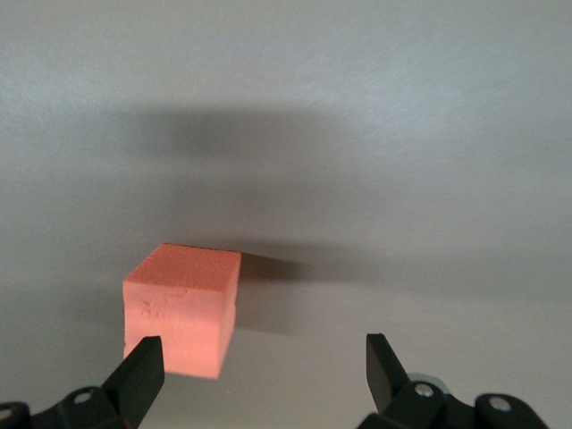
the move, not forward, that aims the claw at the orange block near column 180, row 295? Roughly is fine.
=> left: 54 mm, up: 7 mm
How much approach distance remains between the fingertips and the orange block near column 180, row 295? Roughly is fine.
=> 45 mm
